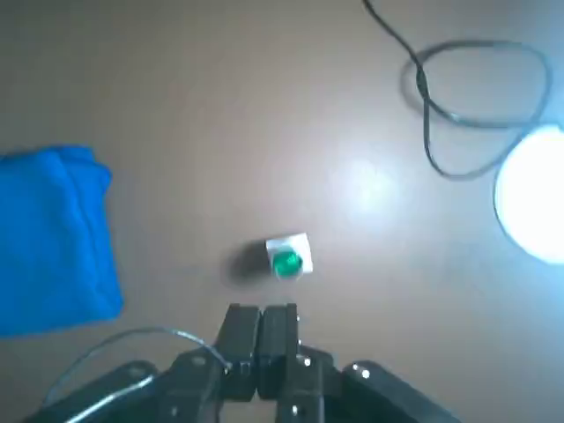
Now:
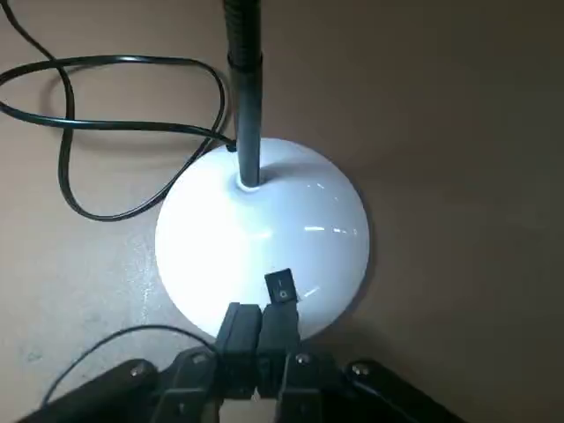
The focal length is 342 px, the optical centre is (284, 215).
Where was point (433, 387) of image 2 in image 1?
out of view
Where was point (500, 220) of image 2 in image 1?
out of view
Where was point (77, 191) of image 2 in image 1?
[435, 157]
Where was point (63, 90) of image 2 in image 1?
[415, 73]
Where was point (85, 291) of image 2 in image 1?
[446, 225]
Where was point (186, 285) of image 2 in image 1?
[516, 224]
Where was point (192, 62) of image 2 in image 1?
[521, 45]
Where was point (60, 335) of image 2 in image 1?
[433, 251]
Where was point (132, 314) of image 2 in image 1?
[477, 240]
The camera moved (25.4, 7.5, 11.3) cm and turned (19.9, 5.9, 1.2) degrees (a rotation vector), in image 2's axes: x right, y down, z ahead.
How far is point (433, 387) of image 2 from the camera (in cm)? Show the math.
Match in image 1: out of view, so can't triangulate
Estimated depth ≈ 21.3 cm
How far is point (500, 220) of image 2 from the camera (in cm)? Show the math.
Match in image 1: out of view, so can't triangulate
Estimated depth ≈ 24.6 cm
